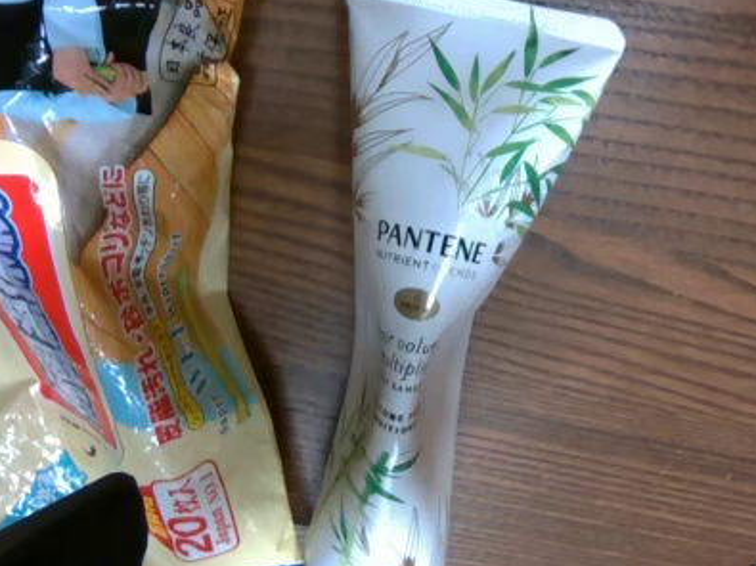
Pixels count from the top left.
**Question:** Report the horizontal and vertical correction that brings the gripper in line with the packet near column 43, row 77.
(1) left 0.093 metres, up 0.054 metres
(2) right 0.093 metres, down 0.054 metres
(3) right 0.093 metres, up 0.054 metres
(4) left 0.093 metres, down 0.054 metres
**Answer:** 1

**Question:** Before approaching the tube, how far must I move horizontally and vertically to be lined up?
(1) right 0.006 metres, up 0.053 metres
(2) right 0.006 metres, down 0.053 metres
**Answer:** 1

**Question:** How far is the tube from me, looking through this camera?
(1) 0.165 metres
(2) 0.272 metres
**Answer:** 1

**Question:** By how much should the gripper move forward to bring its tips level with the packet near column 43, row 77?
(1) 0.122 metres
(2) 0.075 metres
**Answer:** 2

